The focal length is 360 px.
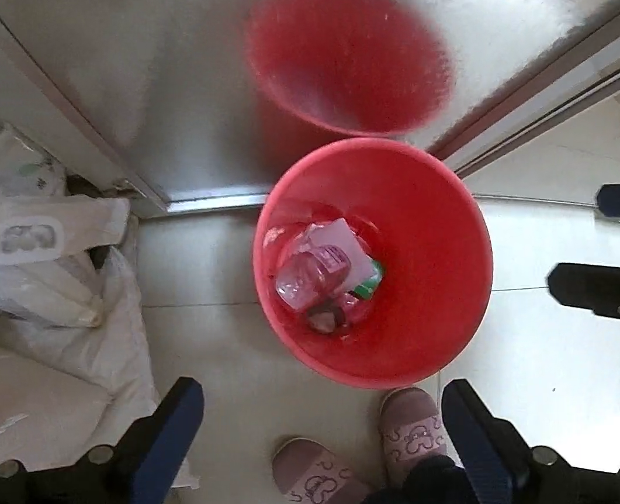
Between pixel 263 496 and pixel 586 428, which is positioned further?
pixel 586 428

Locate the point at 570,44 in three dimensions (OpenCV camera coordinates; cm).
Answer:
(16.6, -14.1, 15.8)

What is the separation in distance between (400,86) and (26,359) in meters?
0.427

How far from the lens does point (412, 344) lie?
1.073ft

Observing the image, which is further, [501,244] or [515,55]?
[501,244]

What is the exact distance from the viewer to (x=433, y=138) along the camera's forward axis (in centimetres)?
33.7

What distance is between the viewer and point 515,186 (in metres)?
0.508

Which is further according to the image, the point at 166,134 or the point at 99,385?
the point at 99,385

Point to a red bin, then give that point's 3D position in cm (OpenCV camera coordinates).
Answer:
(432, 313), at (11.7, 5.8, 32.5)

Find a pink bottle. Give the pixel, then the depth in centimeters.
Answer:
(312, 281), 39.9 centimeters

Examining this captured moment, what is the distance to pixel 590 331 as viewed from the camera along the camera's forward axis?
1.938 ft

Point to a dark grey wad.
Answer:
[324, 322]

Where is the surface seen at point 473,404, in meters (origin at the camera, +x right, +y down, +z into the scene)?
(0.047, 0.043, 0.088)

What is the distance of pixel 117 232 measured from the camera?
0.372 m

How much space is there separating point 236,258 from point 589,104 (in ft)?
1.499

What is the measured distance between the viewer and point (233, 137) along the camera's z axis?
31.0cm

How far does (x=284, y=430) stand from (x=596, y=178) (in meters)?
0.630

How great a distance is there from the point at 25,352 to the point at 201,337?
24.5 cm

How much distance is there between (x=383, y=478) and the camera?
0.479m

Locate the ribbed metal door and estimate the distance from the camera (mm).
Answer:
(198, 38), 176 mm

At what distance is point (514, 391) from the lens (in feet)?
1.786
